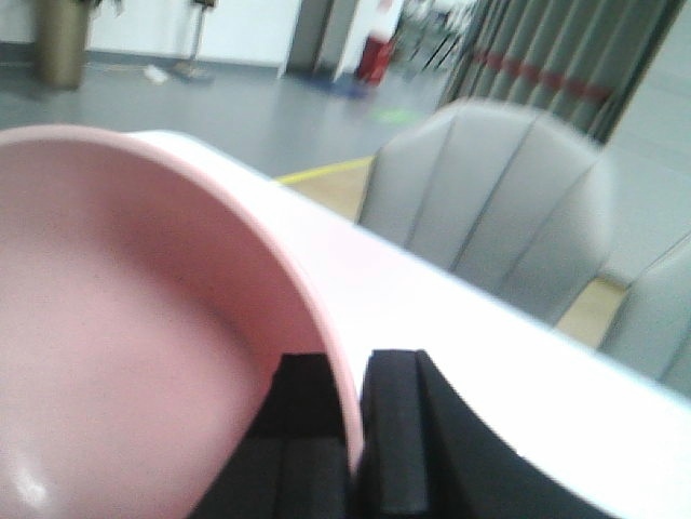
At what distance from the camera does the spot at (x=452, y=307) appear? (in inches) 24
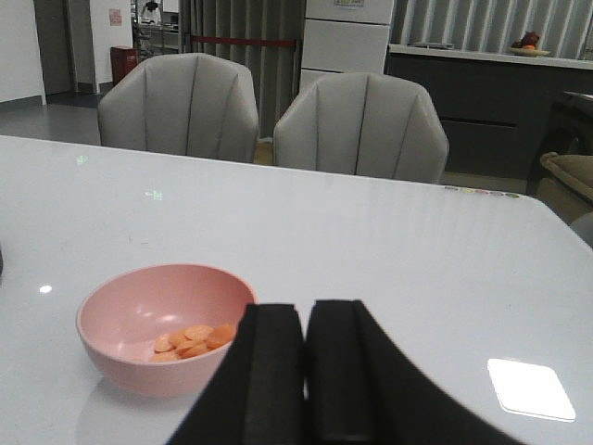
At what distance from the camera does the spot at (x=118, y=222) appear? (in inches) 25
